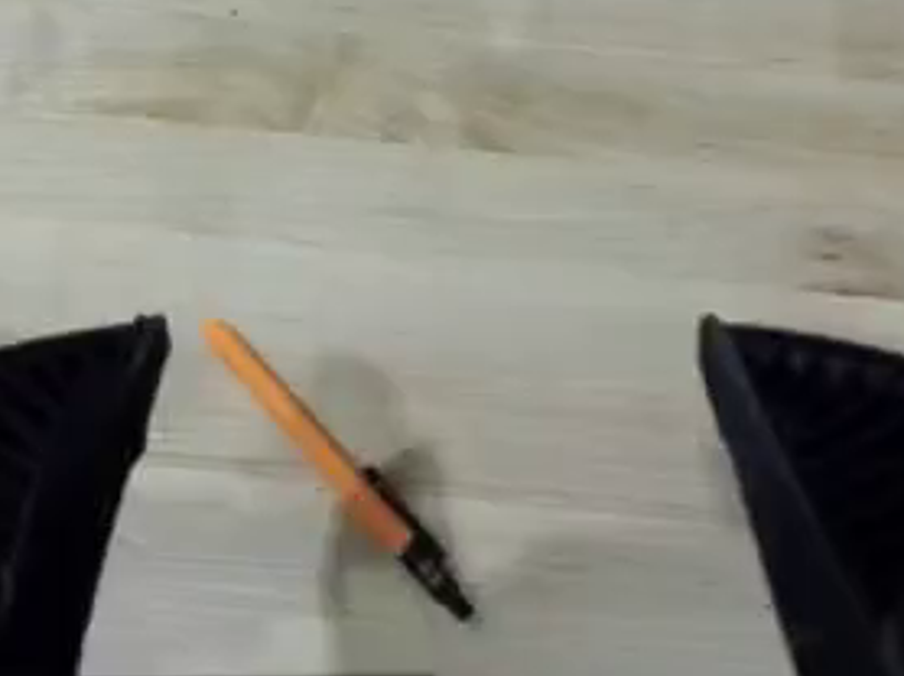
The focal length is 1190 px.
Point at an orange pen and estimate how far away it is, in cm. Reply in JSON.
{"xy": [382, 515], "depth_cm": 42.9}
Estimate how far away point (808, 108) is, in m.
0.481
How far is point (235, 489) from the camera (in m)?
0.441
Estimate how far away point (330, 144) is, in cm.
48.0
